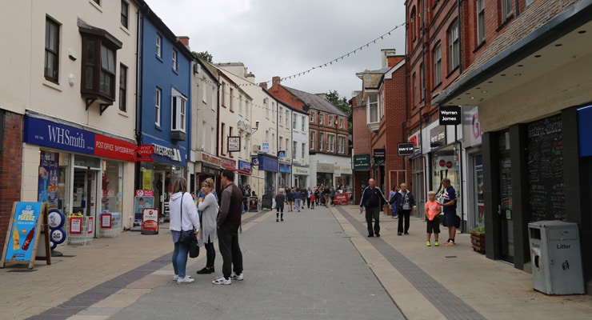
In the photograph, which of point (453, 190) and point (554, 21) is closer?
point (554, 21)

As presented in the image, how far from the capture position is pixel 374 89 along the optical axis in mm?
32438

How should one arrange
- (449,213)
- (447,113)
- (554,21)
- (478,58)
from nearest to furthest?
(554,21) < (478,58) < (449,213) < (447,113)

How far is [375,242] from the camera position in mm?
14617

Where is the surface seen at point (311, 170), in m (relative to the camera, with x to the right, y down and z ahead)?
(1.90, 1.31, 62.97)

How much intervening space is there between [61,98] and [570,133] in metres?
11.6

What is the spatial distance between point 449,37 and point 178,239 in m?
13.5

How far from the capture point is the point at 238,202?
8.45 m

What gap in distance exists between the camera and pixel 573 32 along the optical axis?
5.73 meters

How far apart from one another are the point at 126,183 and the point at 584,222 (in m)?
14.7

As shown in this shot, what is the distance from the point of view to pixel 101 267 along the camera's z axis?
9.77 metres

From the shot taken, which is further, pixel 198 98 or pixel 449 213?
pixel 198 98

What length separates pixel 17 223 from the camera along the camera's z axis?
972cm

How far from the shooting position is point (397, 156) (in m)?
27.7

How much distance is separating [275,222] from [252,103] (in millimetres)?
23296

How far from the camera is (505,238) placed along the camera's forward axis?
10.2 meters

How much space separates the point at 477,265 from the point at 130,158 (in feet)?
40.9

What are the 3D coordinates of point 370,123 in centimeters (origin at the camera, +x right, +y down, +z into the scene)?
(478, -233, 3309)

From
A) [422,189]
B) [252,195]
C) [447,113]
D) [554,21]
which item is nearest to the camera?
[554,21]

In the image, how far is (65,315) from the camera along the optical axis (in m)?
6.03

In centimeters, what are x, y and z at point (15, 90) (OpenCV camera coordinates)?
(-604, -151, 1116)

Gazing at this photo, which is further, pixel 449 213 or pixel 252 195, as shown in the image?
pixel 252 195

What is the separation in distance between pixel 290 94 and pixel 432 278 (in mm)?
53468
